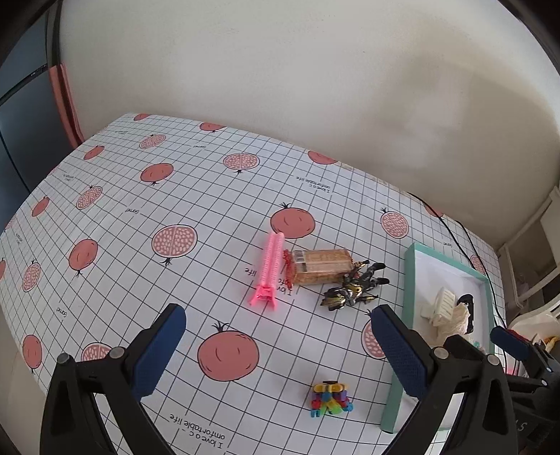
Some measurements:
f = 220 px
Prompt: Which sits further from the lens, the surface at (244, 241) or the surface at (227, 131)?
Response: The surface at (227, 131).

Prompt: Tell me how far into the scene the surface at (258, 262) sits, measured from the camera. [inches]
Response: About 11.0 inches.

Prompt: The surface at (327, 316) closer than 15 inches to the lens? Answer yes or no.
Response: Yes.

Prompt: Work out how far the surface at (199, 186) is from the camera's viewpoint. [inches]
Response: About 13.8 inches.

Prompt: The surface at (155, 108) — depth? [inches]
Response: About 21.9 inches.

Prompt: What depth would a depth sensor at the camera report for the surface at (461, 209)? [inches]
Response: About 17.0 inches.

Prompt: Can you measure the surface at (258, 262) to the surface at (199, 186)? [inches]
Response: About 6.8 inches.

